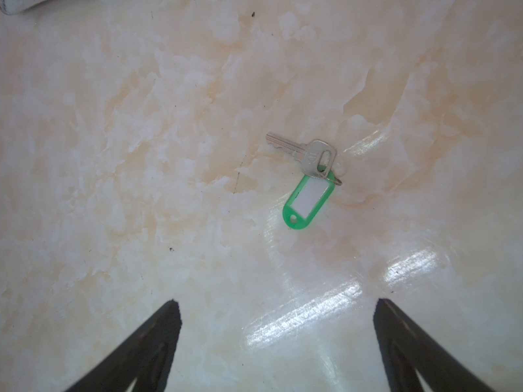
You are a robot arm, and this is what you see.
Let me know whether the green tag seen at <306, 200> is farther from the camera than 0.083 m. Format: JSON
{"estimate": true}

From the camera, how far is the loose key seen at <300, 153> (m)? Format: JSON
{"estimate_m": 0.157}

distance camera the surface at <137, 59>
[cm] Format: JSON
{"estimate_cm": 19.9}

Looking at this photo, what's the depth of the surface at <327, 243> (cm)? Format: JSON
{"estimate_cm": 15.9}

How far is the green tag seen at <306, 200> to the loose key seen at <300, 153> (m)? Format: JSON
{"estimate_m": 0.033}

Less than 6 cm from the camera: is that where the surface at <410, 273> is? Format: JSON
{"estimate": false}

